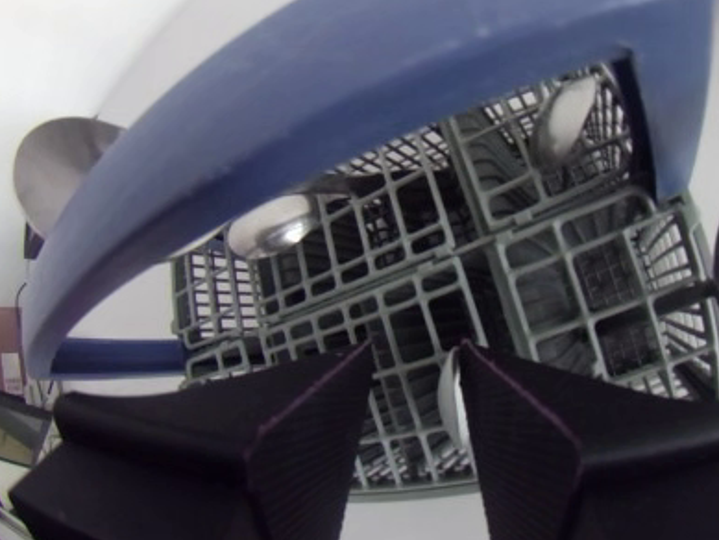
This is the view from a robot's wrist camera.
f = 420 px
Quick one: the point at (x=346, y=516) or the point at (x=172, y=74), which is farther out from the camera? point at (x=172, y=74)
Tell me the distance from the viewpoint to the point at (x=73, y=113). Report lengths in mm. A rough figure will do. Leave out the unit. 666
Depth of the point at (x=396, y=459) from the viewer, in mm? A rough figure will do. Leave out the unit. 134
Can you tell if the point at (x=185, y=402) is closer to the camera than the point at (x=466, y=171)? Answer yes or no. Yes.
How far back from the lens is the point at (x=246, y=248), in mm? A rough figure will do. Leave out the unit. 155
